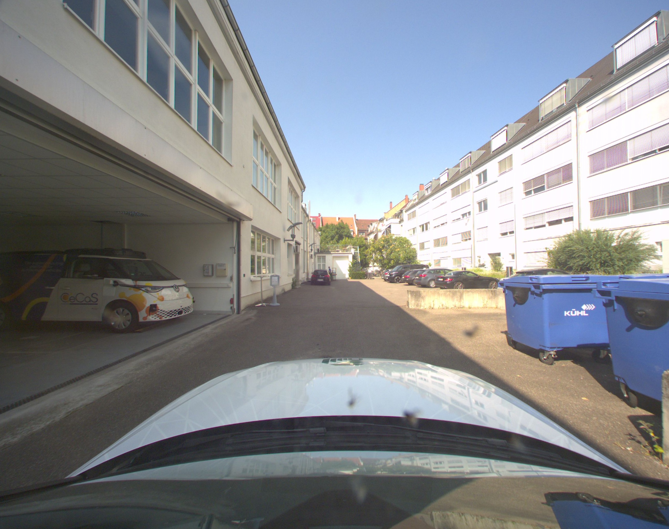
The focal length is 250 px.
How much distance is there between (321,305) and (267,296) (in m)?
3.64

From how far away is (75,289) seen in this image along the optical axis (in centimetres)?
593

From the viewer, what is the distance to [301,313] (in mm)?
8029

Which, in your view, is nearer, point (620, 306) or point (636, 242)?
point (620, 306)

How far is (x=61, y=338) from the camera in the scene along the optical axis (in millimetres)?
5322

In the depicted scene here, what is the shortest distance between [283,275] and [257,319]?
313 inches

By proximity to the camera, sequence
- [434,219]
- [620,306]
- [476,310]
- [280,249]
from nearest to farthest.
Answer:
[620,306] → [476,310] → [280,249] → [434,219]

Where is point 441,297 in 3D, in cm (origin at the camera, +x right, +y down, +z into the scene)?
(364, 120, 893)

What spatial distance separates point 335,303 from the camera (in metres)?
9.99

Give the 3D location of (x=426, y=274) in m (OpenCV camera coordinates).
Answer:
(6.65, 0.85, 19.06)

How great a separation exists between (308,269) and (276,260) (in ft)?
48.7

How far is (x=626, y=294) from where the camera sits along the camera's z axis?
2.50m

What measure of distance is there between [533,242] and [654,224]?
7422 millimetres

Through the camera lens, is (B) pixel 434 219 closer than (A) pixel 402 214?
Yes

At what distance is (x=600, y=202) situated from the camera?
639 inches

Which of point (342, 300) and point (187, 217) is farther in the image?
point (342, 300)

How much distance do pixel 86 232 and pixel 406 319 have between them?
10805 millimetres

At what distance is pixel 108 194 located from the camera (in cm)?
536

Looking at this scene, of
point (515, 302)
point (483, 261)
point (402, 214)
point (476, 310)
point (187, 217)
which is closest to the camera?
point (515, 302)

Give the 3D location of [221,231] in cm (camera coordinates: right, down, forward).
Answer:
(-402, -106, 851)

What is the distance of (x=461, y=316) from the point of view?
754 centimetres

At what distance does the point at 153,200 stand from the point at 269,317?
13.7 feet

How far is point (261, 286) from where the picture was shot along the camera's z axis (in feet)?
35.7
